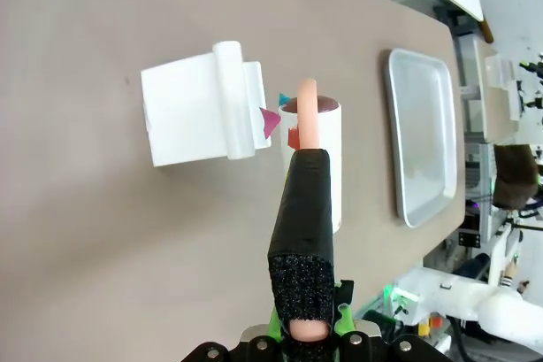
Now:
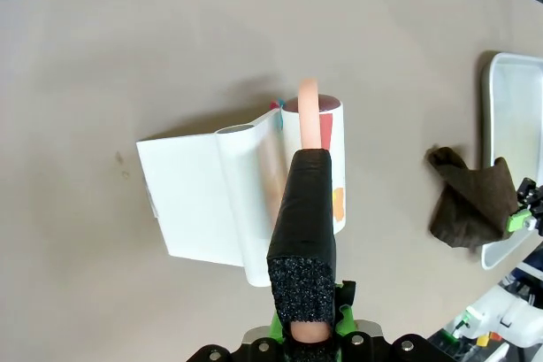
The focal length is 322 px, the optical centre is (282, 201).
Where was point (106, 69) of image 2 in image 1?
[125, 18]
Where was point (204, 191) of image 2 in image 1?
[195, 96]
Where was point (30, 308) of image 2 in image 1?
[15, 215]
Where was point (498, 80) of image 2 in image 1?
[397, 72]
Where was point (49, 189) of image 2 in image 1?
[63, 98]
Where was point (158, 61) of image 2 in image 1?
[161, 20]
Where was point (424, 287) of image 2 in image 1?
[358, 238]
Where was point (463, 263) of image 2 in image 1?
[387, 226]
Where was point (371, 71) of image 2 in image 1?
[300, 51]
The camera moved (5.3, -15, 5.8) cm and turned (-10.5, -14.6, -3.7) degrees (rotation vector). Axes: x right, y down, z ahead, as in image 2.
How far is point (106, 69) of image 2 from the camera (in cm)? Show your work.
Match in image 1: (125, 18)
Lens distortion: too large to triangulate
Estimated depth ≈ 20.7 cm
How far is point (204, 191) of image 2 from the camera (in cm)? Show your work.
Match in image 1: (195, 96)
Lens distortion: too large to triangulate
Estimated depth ≈ 22.1 cm
